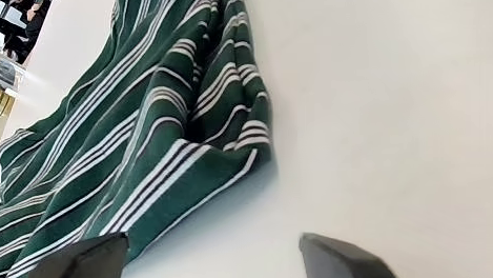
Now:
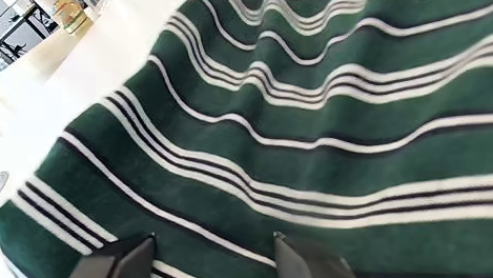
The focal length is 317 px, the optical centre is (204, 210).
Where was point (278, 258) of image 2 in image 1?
on the gripper
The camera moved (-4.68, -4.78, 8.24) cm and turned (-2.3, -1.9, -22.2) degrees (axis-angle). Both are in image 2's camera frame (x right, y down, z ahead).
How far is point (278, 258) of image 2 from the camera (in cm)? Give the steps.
Same point in image 1: it moves with the camera, so can't triangulate
Depth ≈ 8.9 cm
